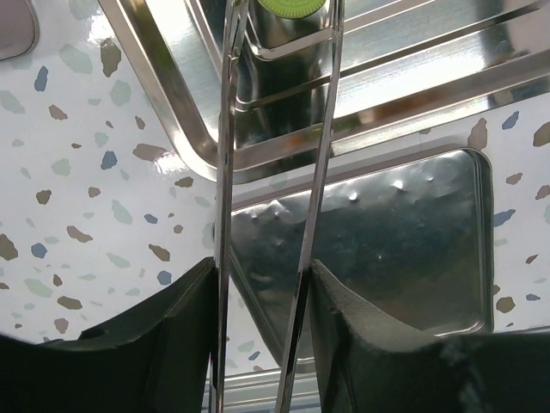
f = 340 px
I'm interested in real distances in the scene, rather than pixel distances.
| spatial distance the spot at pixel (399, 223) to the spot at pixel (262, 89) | 12.9 cm |
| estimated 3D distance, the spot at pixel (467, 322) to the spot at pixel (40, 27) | 36.5 cm |
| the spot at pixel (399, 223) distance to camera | 23.5 cm |
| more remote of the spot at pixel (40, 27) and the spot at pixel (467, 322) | the spot at pixel (467, 322) |
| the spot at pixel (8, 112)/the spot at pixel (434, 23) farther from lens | the spot at pixel (8, 112) |
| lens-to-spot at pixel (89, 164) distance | 22.3 cm |
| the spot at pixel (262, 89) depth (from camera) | 19.5 cm |
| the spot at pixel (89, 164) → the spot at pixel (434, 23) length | 22.5 cm |
